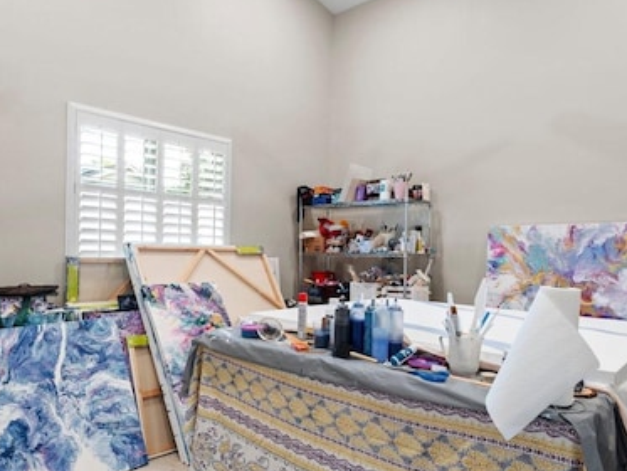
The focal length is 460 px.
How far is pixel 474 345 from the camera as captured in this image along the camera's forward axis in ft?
4.44

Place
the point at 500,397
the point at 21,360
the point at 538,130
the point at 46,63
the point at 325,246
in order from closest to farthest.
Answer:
the point at 500,397, the point at 21,360, the point at 46,63, the point at 538,130, the point at 325,246

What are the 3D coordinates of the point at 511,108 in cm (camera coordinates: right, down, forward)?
(165, -106, 393)

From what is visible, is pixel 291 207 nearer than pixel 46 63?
No

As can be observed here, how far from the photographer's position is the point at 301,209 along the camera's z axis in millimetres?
4769

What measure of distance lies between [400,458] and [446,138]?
136 inches

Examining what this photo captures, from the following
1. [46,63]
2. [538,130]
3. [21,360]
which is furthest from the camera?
[538,130]

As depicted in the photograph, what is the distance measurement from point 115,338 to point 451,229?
294 centimetres

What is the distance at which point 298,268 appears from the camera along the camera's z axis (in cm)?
485

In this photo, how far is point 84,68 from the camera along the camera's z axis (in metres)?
3.25

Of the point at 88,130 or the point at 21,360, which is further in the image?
the point at 88,130

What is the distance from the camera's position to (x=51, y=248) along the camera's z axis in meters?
3.09

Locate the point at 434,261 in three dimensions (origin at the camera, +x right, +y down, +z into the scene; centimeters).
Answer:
(112, 25, 431)

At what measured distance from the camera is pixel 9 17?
2.91 meters

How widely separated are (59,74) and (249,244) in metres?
2.06

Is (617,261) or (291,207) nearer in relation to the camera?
(617,261)

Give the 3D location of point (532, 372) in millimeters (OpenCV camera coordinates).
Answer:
(488, 308, 1041)

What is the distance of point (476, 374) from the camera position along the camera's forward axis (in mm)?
1355

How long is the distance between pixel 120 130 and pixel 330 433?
2856mm

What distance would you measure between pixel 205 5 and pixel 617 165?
139 inches

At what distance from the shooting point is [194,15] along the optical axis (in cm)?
395

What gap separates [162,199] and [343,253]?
1780mm

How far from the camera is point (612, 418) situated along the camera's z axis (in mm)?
1158
